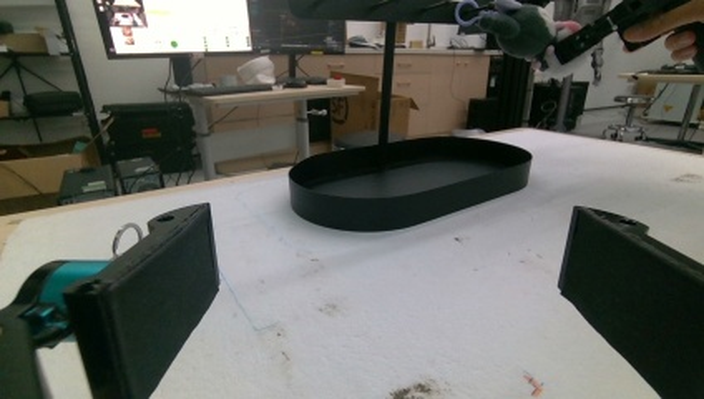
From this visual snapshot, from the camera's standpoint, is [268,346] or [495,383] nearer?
[495,383]

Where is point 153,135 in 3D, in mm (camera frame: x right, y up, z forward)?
(-1314, 423, 2369)

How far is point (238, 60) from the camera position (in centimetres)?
197.3

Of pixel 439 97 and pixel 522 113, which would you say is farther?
pixel 439 97

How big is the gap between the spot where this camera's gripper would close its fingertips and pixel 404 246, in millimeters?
169

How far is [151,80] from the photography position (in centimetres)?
255.0

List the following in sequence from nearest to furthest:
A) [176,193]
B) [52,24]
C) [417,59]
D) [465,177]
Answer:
[176,193]
[465,177]
[52,24]
[417,59]

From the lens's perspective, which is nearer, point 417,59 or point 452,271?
point 452,271

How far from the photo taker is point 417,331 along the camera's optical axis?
0.19 metres

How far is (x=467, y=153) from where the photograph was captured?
19.59 inches

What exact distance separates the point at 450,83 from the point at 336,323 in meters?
3.36

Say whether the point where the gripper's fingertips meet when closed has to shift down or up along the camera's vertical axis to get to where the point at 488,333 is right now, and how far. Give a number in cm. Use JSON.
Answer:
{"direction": "down", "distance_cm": 6.3}

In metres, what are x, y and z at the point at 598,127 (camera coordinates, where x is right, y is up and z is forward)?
(2.644, 0.777, 3.841)

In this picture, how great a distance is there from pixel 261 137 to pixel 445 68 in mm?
1953

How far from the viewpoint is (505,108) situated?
196.1cm

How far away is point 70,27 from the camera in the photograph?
158.3 centimetres

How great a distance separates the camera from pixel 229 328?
0.639 ft

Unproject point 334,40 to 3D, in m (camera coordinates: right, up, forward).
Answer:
(-0.096, 0.847, 1.919)

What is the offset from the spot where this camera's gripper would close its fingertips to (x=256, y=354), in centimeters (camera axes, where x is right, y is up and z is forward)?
(-5.7, -6.9, 6.4)

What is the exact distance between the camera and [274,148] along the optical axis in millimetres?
2059

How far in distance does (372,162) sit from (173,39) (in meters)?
1.40

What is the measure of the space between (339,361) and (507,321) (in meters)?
0.10

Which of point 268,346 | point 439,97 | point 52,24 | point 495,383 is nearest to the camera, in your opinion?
point 495,383

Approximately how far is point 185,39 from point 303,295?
5.263 feet

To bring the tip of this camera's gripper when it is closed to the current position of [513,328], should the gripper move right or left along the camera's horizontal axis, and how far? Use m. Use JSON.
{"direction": "right", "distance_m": 0.077}

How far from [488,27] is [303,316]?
0.37 metres

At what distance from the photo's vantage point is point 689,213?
33.0 cm
